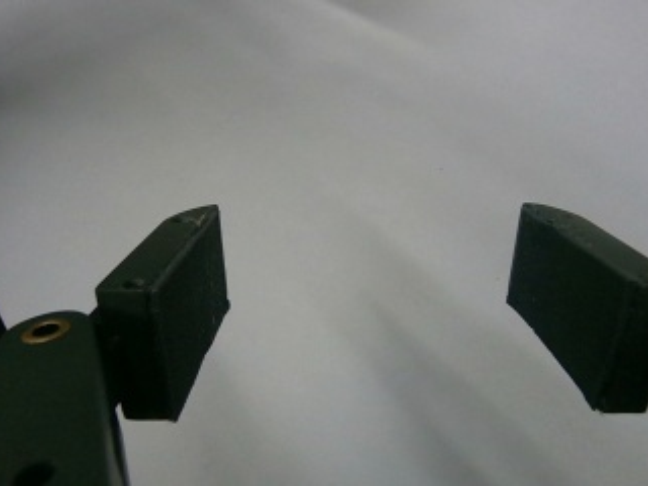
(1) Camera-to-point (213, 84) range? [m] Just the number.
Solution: 0.266
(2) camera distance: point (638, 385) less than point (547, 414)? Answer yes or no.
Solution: yes
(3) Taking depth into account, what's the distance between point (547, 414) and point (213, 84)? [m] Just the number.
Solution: 0.241
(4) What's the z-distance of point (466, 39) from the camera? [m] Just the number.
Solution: 0.239
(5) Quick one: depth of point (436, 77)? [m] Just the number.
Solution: 0.229
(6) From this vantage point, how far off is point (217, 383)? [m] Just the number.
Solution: 0.170
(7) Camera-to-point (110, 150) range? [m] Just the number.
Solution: 0.254
